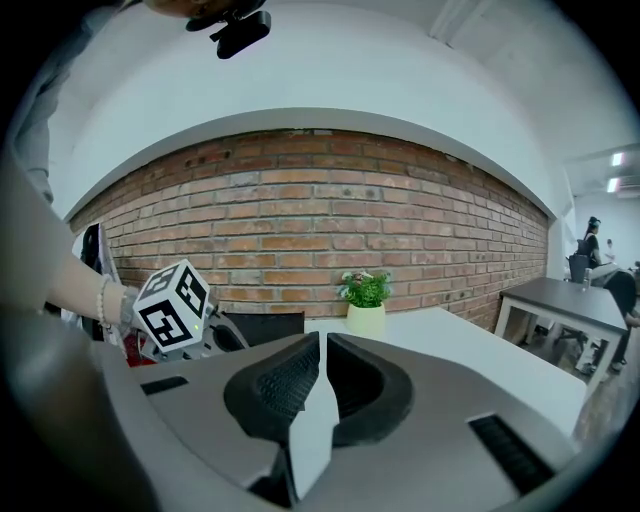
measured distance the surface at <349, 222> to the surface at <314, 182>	19 cm
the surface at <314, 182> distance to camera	51 cm
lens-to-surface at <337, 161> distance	51 cm
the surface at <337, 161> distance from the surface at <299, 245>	34 cm
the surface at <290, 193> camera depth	50 cm
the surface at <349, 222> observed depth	52 cm
